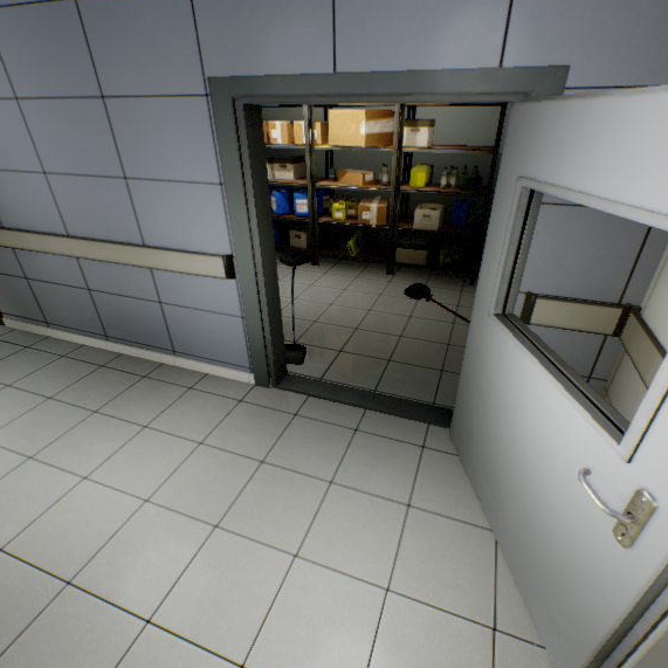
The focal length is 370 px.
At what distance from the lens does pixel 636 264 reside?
1.85 meters

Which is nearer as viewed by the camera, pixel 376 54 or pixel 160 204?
pixel 376 54

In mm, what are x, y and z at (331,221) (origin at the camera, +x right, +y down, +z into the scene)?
(-24, -1642, 5559)

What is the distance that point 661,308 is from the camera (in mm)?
1705

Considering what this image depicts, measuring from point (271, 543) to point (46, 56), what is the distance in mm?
3374

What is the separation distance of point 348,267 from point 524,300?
13.1 feet

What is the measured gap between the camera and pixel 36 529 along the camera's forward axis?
215 centimetres

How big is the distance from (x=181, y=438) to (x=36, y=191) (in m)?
2.37

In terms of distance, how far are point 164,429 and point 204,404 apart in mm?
355

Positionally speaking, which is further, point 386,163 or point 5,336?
point 386,163

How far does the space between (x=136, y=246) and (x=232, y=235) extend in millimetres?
893

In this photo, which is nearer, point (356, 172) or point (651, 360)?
point (651, 360)

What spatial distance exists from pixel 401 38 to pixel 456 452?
238 cm

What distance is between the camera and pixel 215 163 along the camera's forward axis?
2.48 metres

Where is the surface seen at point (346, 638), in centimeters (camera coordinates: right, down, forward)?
(6, 136, 163)

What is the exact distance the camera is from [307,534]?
6.79ft

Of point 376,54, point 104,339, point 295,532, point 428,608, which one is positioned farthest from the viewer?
point 104,339

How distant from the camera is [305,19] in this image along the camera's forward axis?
1927 millimetres

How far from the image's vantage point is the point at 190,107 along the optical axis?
2367mm

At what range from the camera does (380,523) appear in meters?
2.11

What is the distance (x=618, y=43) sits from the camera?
1538mm

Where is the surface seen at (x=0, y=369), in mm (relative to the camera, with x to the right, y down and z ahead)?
(-3069, 331, 3585)

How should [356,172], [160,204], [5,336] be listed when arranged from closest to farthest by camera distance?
[160,204], [5,336], [356,172]
